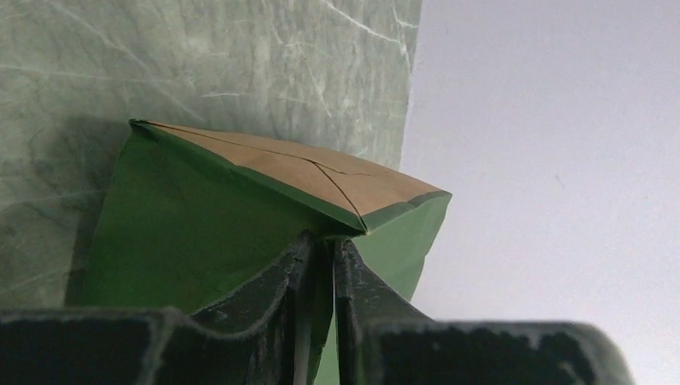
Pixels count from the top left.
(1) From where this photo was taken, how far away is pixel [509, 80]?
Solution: 49 centimetres.
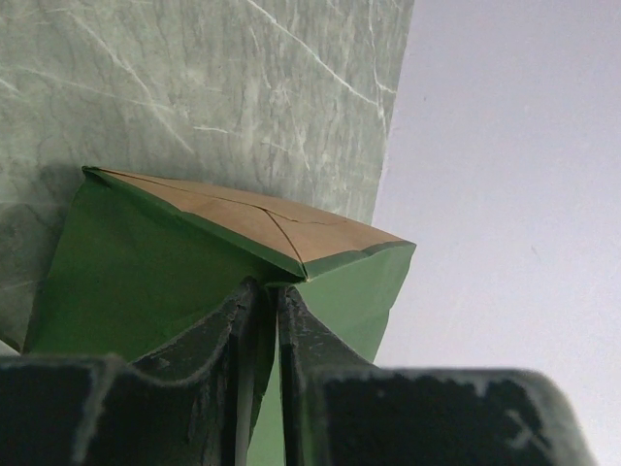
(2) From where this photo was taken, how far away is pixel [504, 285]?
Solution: 56 centimetres.
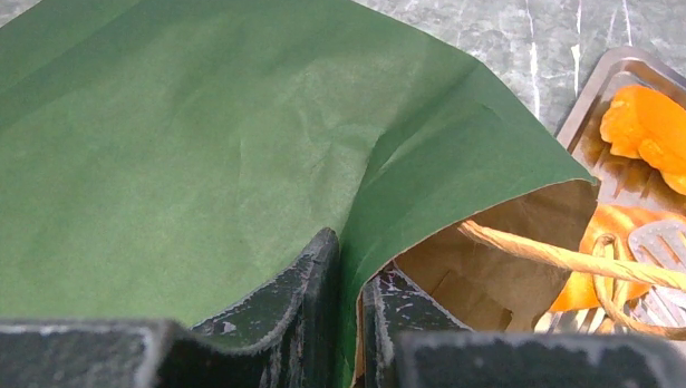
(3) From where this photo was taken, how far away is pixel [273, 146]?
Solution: 26 centimetres.
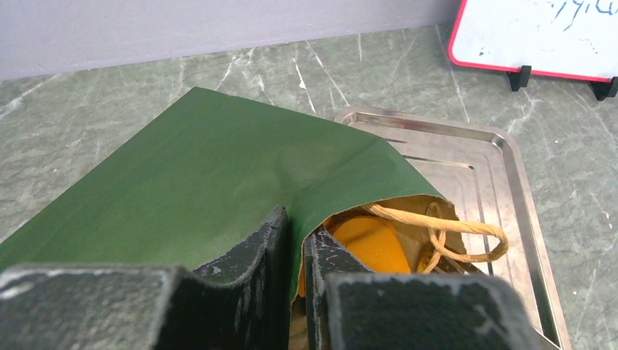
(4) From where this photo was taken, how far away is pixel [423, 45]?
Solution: 52 centimetres.
